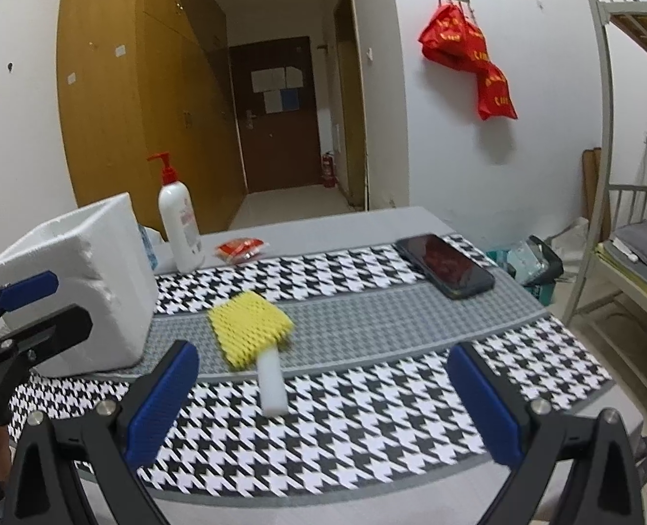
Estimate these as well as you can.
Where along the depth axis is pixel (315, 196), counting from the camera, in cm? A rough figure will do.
approximately 349 cm
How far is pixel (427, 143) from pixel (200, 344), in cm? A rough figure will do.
approximately 133 cm
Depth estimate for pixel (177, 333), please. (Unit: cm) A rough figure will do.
approximately 33 cm
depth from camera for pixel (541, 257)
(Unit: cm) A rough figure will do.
approximately 130 cm
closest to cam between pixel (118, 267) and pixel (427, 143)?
pixel (118, 267)
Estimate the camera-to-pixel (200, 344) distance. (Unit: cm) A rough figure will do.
approximately 31 cm
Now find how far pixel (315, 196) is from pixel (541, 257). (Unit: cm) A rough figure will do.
approximately 265 cm
